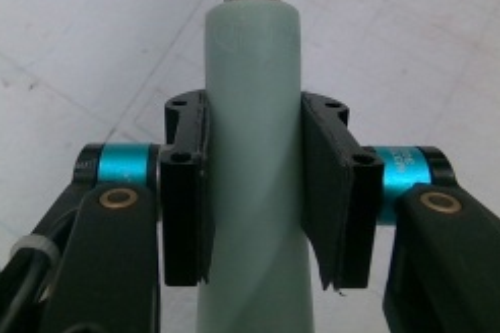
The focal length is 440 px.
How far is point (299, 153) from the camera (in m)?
0.10
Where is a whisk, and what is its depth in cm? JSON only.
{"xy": [255, 295], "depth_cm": 8.6}
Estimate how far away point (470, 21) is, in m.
0.21
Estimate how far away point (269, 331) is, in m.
0.08
